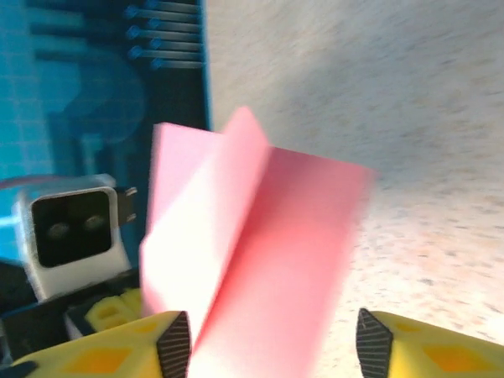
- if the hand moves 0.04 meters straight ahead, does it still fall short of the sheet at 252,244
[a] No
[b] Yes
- a
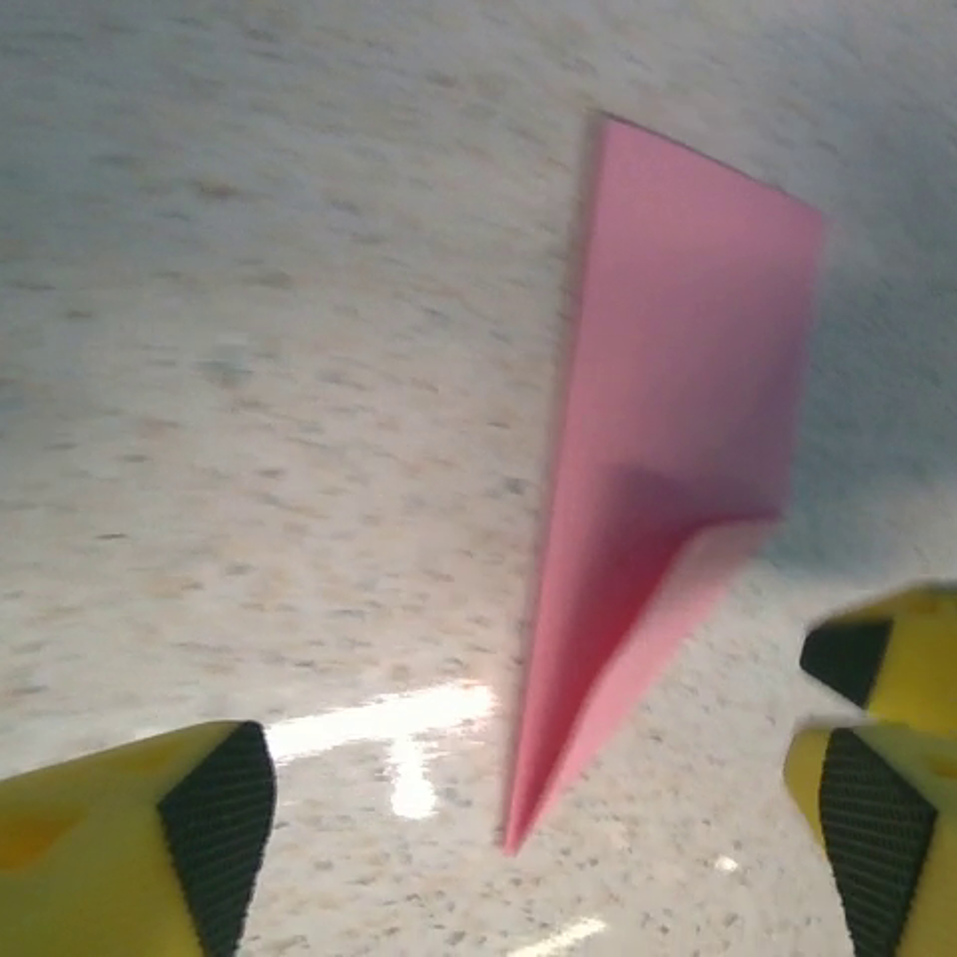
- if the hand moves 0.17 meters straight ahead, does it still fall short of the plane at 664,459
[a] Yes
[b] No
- b
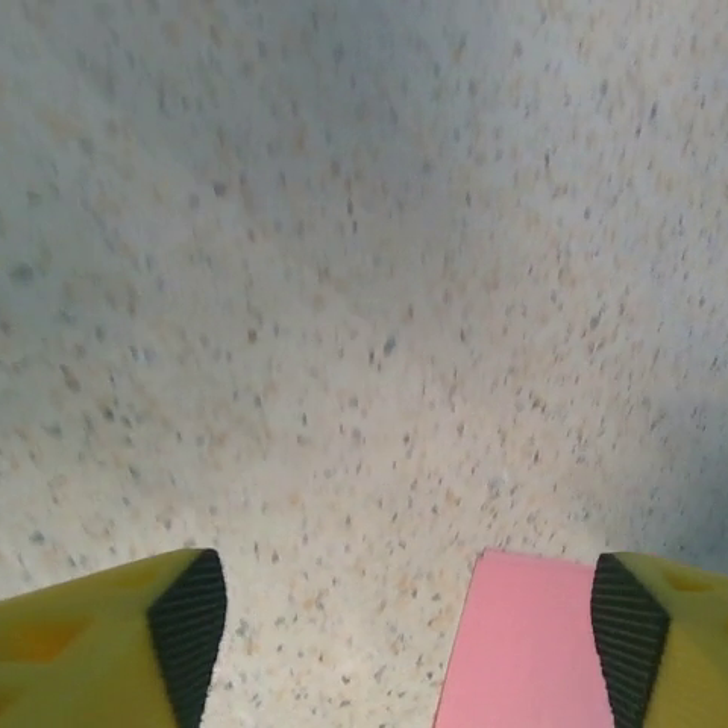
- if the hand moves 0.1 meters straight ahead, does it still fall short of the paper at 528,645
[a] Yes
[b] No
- b
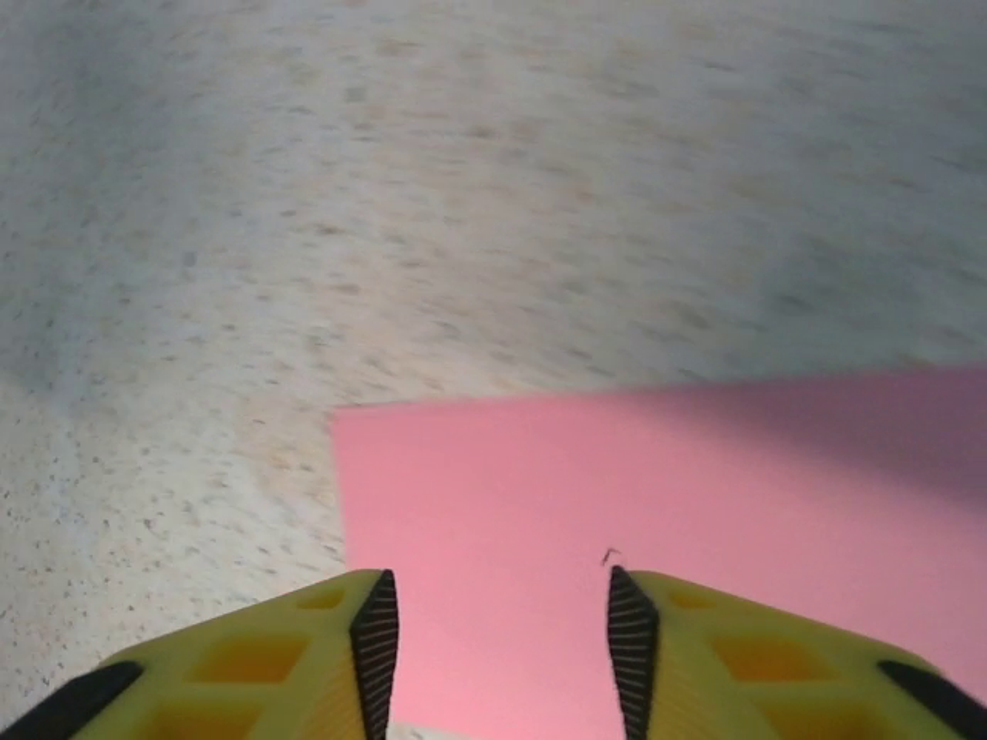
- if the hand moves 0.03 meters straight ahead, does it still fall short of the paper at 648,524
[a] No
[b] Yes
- b
